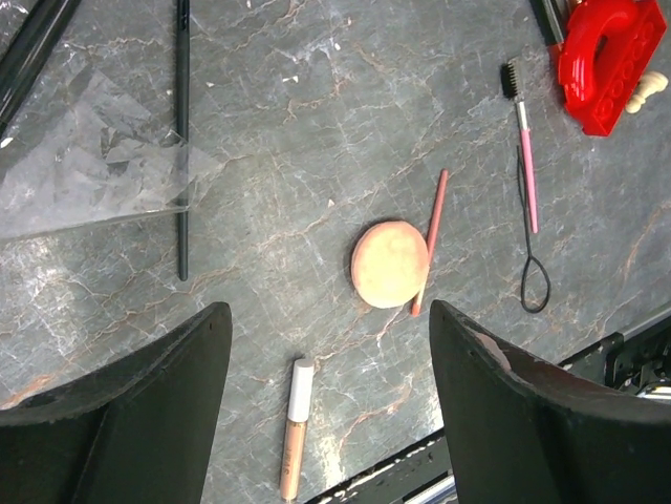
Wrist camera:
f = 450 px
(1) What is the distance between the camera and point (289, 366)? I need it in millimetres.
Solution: That's 297 millimetres.
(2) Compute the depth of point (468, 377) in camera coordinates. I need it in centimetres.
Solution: Looks like 10.5 centimetres.
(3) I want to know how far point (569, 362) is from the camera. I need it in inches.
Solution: Looks like 17.3 inches.
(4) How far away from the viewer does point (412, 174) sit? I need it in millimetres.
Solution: 302 millimetres.
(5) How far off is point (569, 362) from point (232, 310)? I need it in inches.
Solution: approx 13.5 inches
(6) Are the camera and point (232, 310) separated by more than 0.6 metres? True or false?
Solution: false
